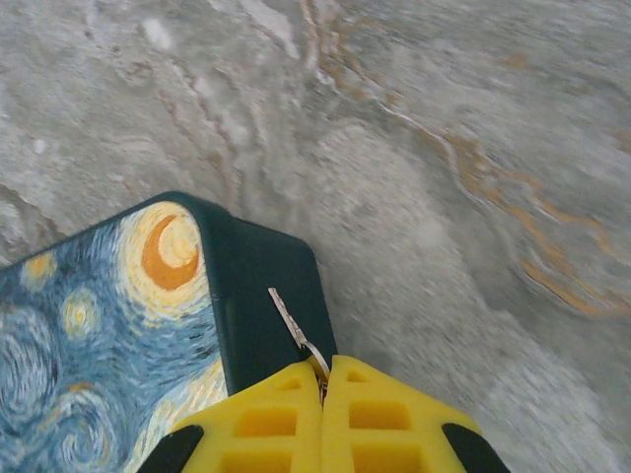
Input: Roughly how far is the box at (99, 315) from the surface at (73, 23) in the actual scene in inches?
Output: 10.0in.
Input: What is the depth value of the surface at (483, 407) in inches?
Output: 5.3in.
Input: Depth of the surface at (315, 256) from the viewer in inches?
Output: 6.6in.
Input: Given 1.3in, is the surface at (318, 428) nearer the camera than that?
Output: No.
Input: In terms of distance to the camera, which is greater: the surface at (73, 23) or the surface at (416, 338)?
Output: The surface at (73, 23).
